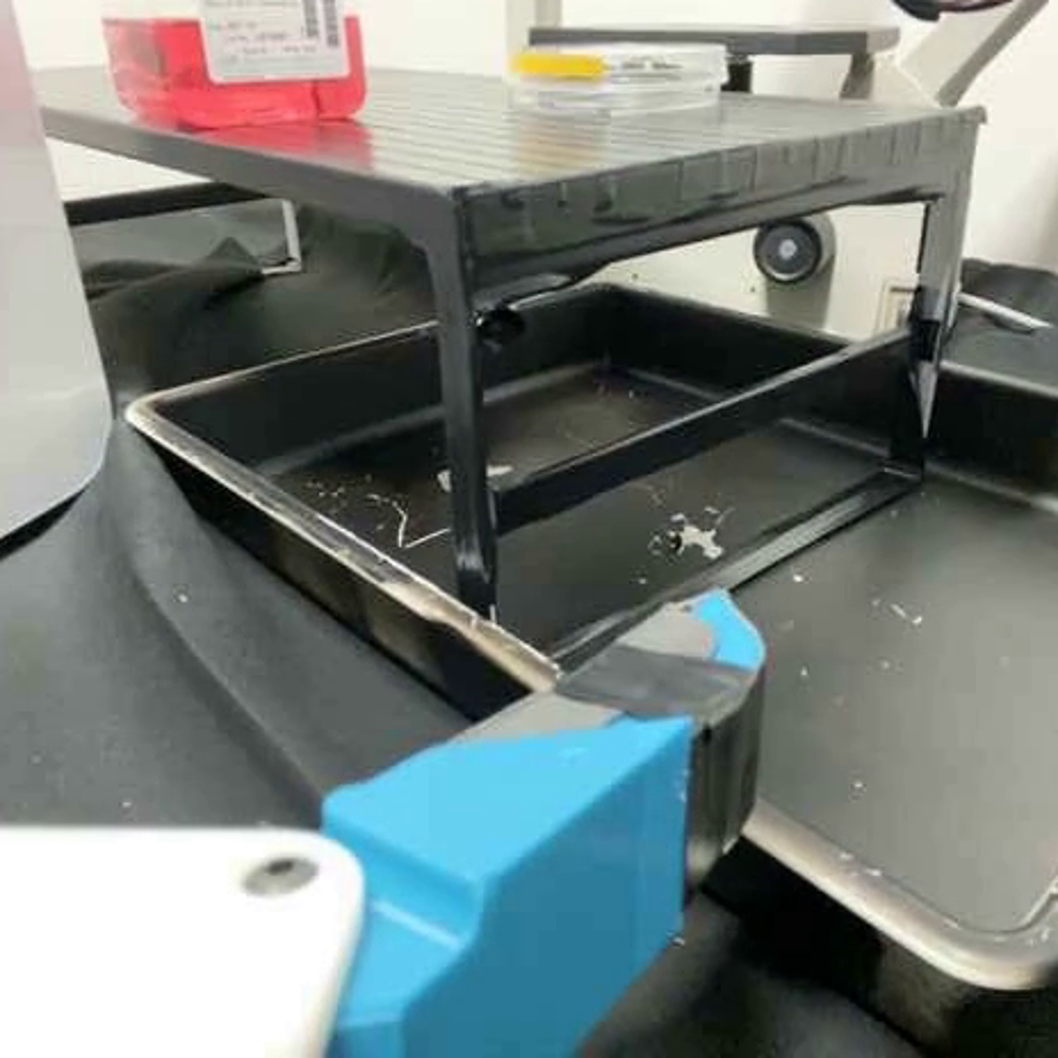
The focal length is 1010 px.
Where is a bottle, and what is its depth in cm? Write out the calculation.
Position in the image: (215, 44)
Endpoints: (108, 45), (361, 45)
Apparent size = 361 - 108 = 253 px
Physical size ≈ 8.6 cm
Distance from the camera = focal length × physical size / apparent size = 1010 × 8.6 / 253 = 34.3 cm
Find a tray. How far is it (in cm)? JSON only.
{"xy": [1015, 669], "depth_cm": 31.2}
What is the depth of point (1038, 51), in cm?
60.1
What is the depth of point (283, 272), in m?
0.712
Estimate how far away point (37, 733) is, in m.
0.286
